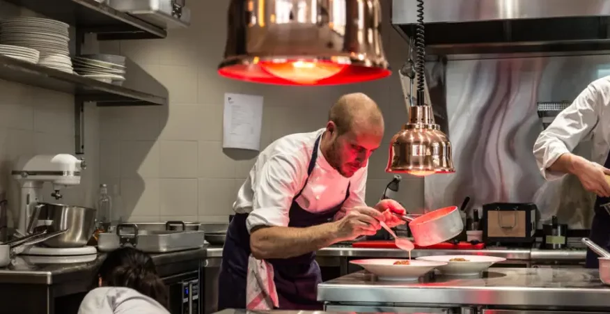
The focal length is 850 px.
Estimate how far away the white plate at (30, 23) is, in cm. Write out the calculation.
Edge pixels: (0, 20), (68, 24)
Real size ≈ 32.2 cm
Size in pixels = √((68 − 0)² + (24 − 20)²) = 68 px
Depth = focal length × real size ÷ size in pixels = 850 × 32.2 ÷ 68 = 402.5 cm
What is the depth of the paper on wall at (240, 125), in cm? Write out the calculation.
Edge pixels: (243, 93), (243, 149)
Real size ≈ 35.1 cm
Size in pixels = 149 − 93 = 56 px
Depth = focal length × real size ÷ size in pixels = 850 × 35.1 ÷ 56 = 532.8 cm
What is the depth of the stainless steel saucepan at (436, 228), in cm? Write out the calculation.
Edge pixels: (410, 231), (462, 221)
Real size ≈ 18.4 cm
Size in pixels = √((462 − 410)² + (231 − 221)²) = 53 px
Depth = focal length × real size ÷ size in pixels = 850 × 18.4 ÷ 53 = 295.1 cm
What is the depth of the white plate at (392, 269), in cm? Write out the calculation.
Edge pixels: (349, 262), (446, 262)
Real size ≈ 33.8 cm
Size in pixels = 446 − 349 = 97 px
Depth = focal length × real size ÷ size in pixels = 850 × 33.8 ÷ 97 = 296.2 cm
